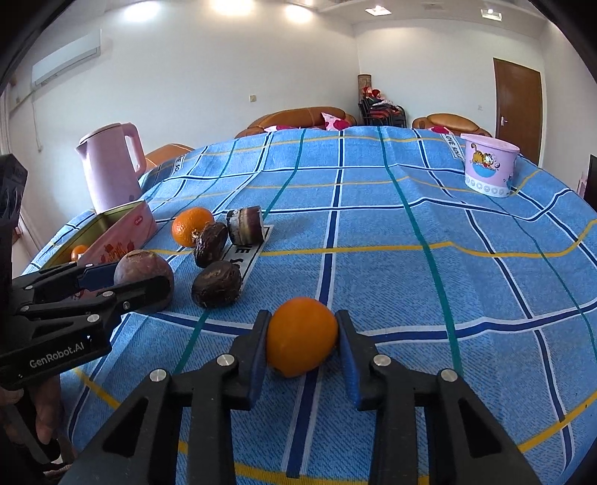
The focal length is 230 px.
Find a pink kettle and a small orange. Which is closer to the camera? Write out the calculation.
Pink kettle: at (123, 189), depth ≈ 39.0 cm
Small orange: at (303, 329), depth ≈ 9.5 cm
Depths: 9.5 < 39.0
Closer to the camera: small orange
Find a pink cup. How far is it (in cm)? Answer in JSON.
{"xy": [485, 157], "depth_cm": 22.2}
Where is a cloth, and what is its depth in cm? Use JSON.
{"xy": [380, 231], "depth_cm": 19.3}
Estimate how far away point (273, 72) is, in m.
2.254
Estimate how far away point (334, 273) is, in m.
0.161
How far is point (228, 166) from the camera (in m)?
0.424
